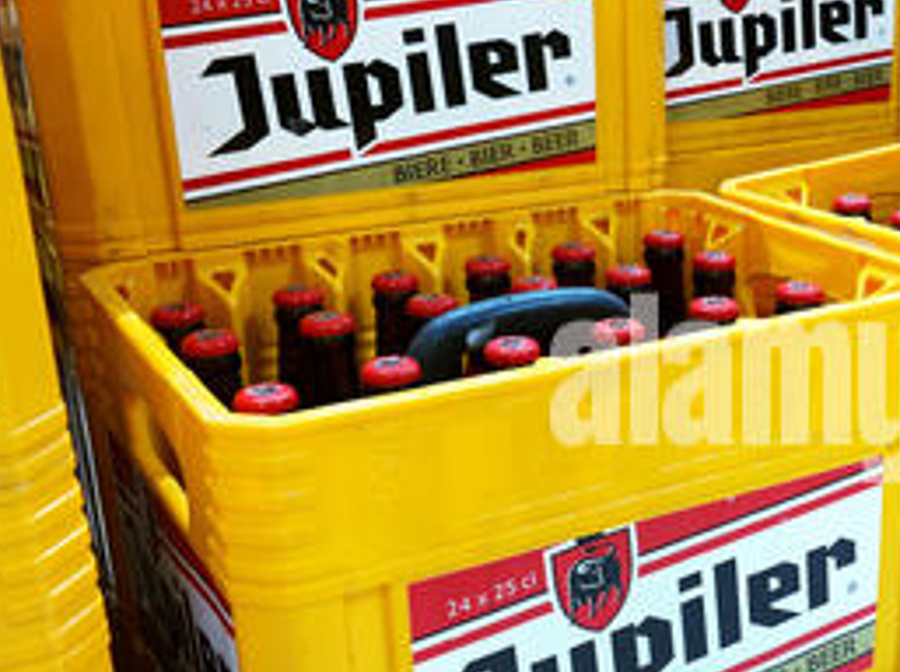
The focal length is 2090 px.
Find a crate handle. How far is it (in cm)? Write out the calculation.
Pixel: (506, 320)
Edge pixels: (407, 355), (614, 295)
Size in the image = √((614 - 407)² + (355 - 295)²) = 216 px
True size ≈ 11.2 cm
Depth = focal length × true size / size in the image = 2090 × 11.2 / 216 = 108.4 cm
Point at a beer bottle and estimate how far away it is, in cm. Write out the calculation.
Pixel: (292, 327)
Edge pixels: (288, 383), (295, 285)
Size in the image = √((295 - 288)² + (383 - 285)²) = 98 px
True size ≈ 5.4 cm
Depth = focal length × true size / size in the image = 2090 × 5.4 / 98 = 115.2 cm
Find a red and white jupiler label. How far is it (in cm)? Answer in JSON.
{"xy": [639, 635], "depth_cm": 103.4}
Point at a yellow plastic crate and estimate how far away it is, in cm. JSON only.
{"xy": [492, 530], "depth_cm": 97.0}
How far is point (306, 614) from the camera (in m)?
0.934
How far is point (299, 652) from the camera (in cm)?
93.9
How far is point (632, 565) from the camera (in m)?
1.019
